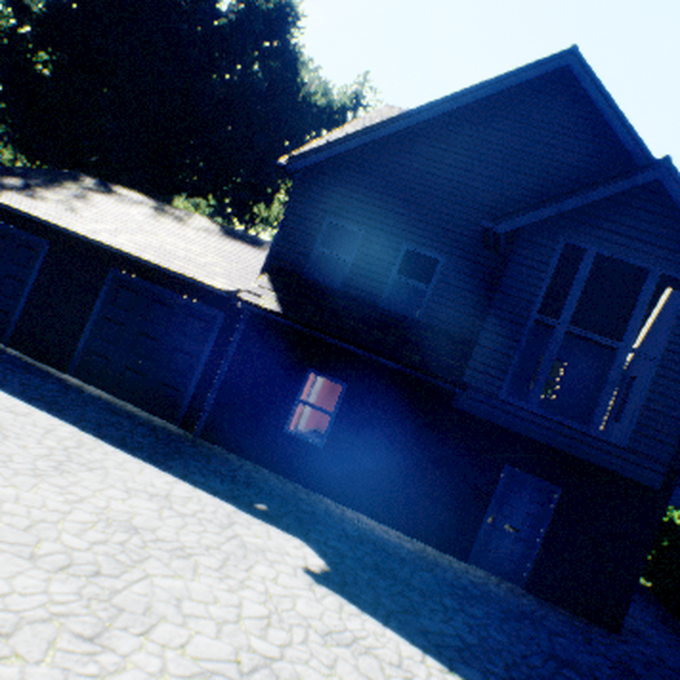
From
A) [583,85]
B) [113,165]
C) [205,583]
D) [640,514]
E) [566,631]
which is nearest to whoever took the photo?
[205,583]

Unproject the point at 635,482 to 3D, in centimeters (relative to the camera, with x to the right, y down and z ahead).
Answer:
(607, 291, 1236)

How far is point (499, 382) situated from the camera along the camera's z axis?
12153mm

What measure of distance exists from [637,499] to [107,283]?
1344 centimetres

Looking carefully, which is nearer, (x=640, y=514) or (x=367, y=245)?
(x=640, y=514)

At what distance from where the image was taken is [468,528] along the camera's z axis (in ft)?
42.8

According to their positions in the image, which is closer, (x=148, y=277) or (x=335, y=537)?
(x=335, y=537)

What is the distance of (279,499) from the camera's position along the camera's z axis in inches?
480

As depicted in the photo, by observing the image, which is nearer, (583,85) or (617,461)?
(617,461)

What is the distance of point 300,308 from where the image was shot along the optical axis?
535 inches

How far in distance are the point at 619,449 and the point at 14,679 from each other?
408 inches

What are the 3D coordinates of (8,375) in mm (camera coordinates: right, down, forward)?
(-7164, 754, 13477)

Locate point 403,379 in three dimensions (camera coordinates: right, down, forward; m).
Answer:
(1.47, 0.87, 13.78)

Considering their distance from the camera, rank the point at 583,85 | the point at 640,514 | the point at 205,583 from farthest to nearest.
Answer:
the point at 583,85, the point at 640,514, the point at 205,583

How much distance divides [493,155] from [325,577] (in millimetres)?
9900

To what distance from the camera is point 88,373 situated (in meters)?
15.8

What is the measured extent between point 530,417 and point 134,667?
8759 millimetres

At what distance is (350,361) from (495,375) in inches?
137

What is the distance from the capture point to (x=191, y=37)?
3874 cm

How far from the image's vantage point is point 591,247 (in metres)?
12.0

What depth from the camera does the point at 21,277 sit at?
1670cm

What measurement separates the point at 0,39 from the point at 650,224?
42.7 m

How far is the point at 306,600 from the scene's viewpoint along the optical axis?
25.9ft
